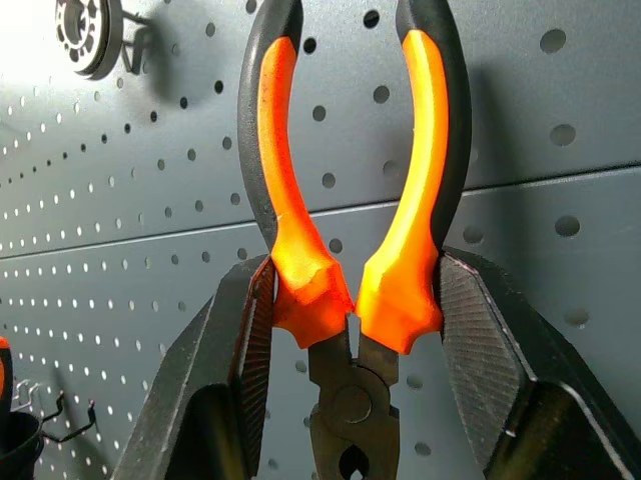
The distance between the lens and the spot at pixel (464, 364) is 77 millimetres.
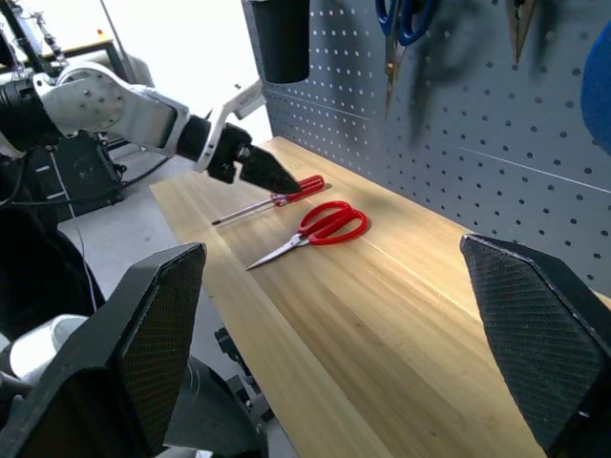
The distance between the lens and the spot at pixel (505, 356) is 83 millimetres.
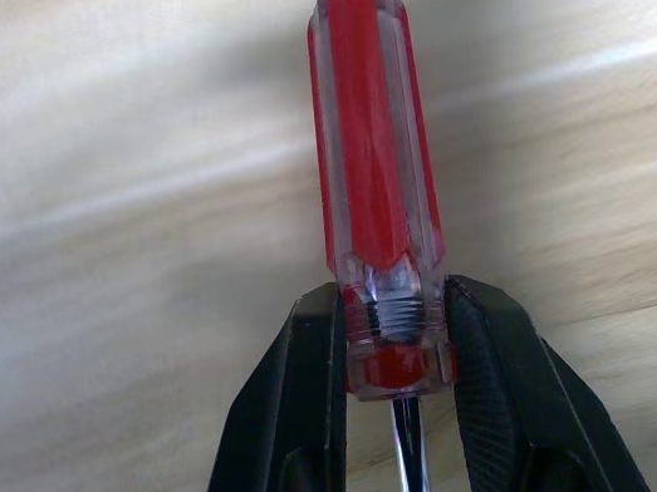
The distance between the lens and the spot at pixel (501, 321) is 74 millimetres.
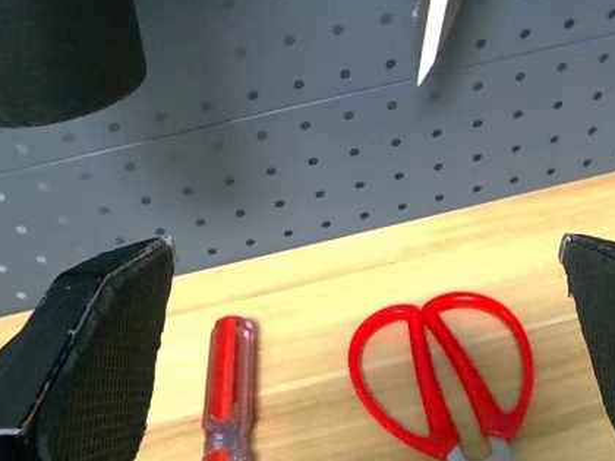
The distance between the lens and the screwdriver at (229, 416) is 268 millimetres.
